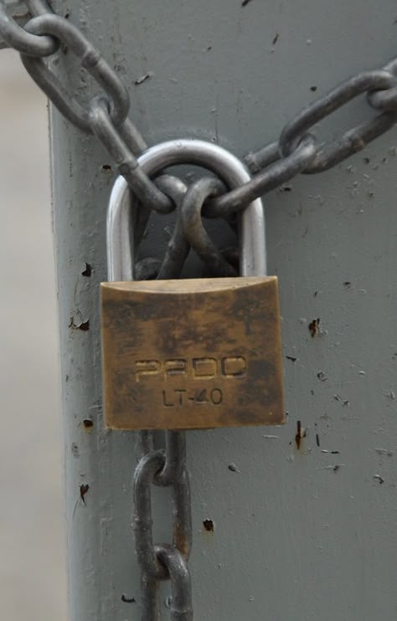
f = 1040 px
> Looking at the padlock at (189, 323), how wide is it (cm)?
~3.9cm
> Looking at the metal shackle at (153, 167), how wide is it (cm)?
~3.5cm
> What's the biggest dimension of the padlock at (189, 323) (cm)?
~6.3cm
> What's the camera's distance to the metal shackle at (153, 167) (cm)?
~23.5cm
